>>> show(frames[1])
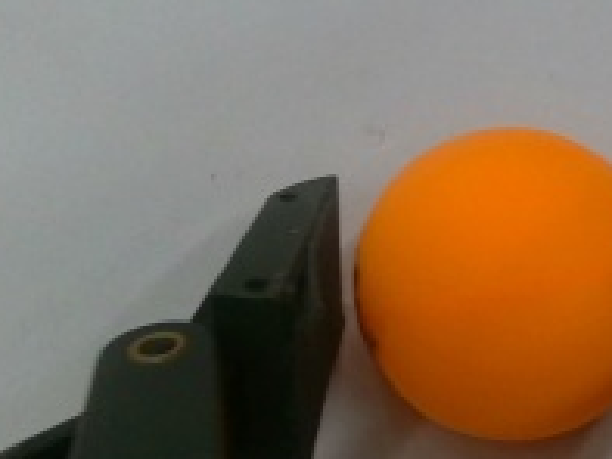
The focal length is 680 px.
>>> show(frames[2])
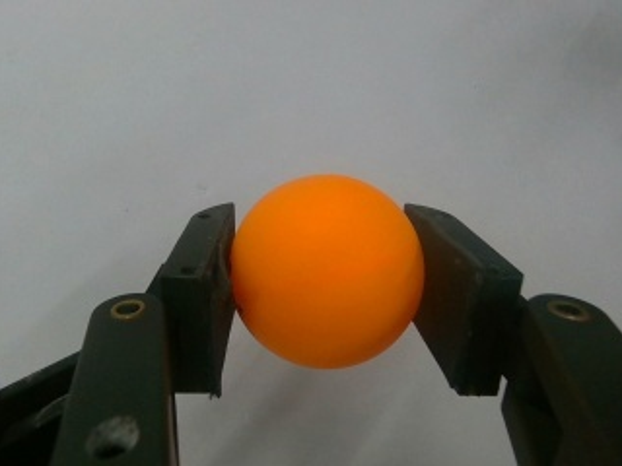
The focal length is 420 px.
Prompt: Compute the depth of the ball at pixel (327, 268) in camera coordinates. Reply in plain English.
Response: Maybe 8 cm.

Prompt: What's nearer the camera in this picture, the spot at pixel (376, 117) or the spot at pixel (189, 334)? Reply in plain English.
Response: The spot at pixel (189, 334) is closest.

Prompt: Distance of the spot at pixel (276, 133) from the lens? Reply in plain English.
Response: I'd estimate 18 cm.

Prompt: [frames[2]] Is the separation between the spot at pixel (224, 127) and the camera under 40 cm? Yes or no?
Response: Yes.

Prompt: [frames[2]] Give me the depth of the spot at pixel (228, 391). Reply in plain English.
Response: It's roughly 13 cm from the lens.

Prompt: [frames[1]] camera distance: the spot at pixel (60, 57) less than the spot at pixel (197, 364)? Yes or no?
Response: No.

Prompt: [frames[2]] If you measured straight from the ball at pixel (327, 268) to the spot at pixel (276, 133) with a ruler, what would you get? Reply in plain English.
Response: Estimated: 11 cm.

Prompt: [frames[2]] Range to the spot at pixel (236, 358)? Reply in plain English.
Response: Approximately 14 cm.

